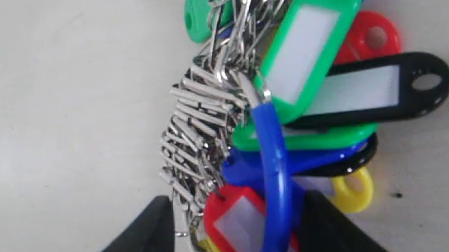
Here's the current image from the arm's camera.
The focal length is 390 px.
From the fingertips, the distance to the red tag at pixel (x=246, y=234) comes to 0.2 inches.
